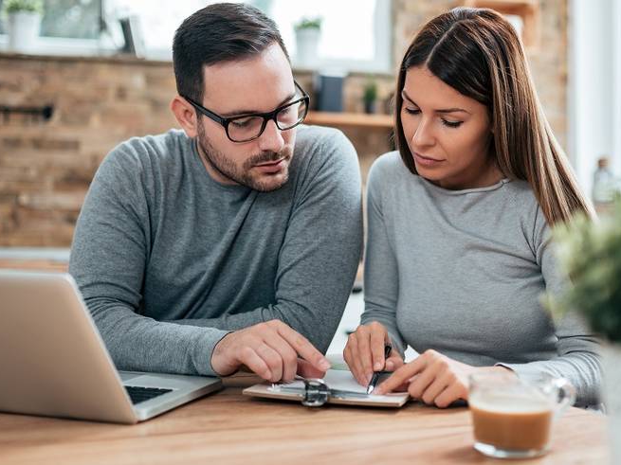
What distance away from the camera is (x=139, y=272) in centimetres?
145

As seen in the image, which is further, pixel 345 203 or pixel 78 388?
pixel 345 203

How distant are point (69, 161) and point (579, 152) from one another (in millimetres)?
2238

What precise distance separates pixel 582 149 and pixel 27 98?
2.43 metres

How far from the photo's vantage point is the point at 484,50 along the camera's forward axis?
1.33 metres

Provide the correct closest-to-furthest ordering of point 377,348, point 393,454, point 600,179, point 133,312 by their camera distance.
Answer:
point 393,454, point 377,348, point 133,312, point 600,179

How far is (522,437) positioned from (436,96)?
728 mm

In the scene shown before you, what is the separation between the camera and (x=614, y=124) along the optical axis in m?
3.53

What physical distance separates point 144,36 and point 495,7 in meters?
1.57

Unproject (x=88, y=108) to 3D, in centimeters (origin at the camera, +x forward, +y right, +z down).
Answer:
(337, -93, -52)

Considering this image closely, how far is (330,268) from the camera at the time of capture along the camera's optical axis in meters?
1.44

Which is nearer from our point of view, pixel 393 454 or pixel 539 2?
pixel 393 454

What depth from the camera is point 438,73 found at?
133 cm

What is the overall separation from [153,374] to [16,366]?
0.30 meters

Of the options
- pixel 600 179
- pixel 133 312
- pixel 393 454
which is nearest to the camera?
pixel 393 454

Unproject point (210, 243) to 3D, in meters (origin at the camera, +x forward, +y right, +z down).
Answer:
(1.53, -0.19, 0.02)

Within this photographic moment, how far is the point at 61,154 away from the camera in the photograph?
3.35m

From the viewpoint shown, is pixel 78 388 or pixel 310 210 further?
pixel 310 210

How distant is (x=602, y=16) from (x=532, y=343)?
8.86 feet

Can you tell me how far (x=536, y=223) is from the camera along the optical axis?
135cm

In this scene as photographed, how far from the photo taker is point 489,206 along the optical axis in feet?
4.65

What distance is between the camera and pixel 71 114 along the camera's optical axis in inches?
132

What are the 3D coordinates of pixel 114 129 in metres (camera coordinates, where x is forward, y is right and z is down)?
(3.38, -0.83, -0.44)
